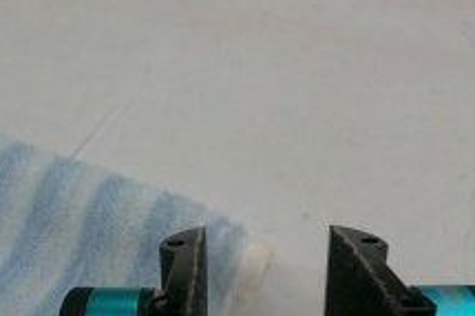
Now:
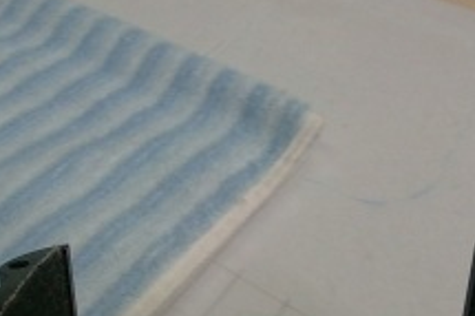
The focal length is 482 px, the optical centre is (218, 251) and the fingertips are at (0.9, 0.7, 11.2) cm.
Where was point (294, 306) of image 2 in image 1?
out of view
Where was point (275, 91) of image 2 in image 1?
[187, 207]
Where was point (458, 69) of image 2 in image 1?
[447, 83]
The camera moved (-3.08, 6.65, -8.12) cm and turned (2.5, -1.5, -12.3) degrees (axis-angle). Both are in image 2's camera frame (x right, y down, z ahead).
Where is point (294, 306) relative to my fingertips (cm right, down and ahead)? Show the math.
Same point in image 1: out of view, so can't triangulate
Estimated depth ≈ 16.6 cm
Right of the camera = (x - centre x) × depth / focal length = (294 - 218) × 16.6 / 482 = 2.6 cm
Down from the camera = (y - centre y) × depth / focal length = (306 - 251) × 16.6 / 482 = 1.9 cm
Offset = (right, down, depth) - fingertips = (2.6, 1.9, 16.6) - (0.9, 0.7, 11.2) = (1.7, 1.2, 5.4) cm
Would closing now pinch that exact spot? no
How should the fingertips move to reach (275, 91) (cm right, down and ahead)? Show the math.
Same point in image 1: (187, 207)
Lens distortion: small
Corrected for the turn = (187, 207) rotated by (-2.5, 1.5, 12.3) degrees = (207, 224)
Disparity in y = 224 - 91 = 133 px
Pixels from centre = 224 - 251 = -27 px
Depth = (focal length × move down - pixels from centre × move ahead) / disparity = (482 × 6.65 - (-27) × (-8.12)) / 133 = (3205.3 - 219.24) / 133 = 2986.06 / 133 = 22.5 cm
Right of the camera = (x - centre x) × depth / focal length = (275 - 218) × 22.5 / 482 = 2.7 cm
Down from the camera = (y - centre y) × depth / focal length = (91 - 251) × 22.5 / 482 = -7.5 cm
Offset = (right, down, depth) - fingertips = (2.7, -7.5, 22.5) - (0.9, 0.7, 11.2) = (1.8, -8.2, 11.3) cm
Would closing now pinch that exact spot? no
